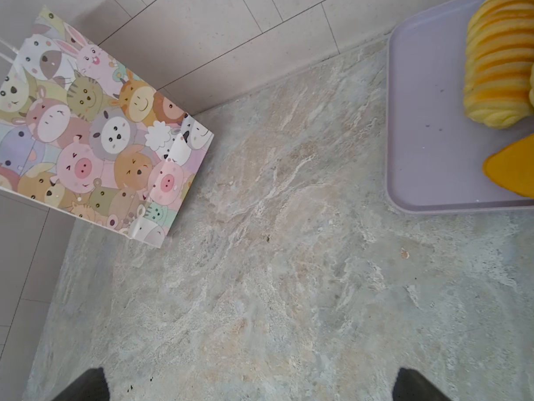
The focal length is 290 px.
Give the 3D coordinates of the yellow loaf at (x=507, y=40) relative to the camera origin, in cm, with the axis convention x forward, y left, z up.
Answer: 29.9, -26.3, 16.9
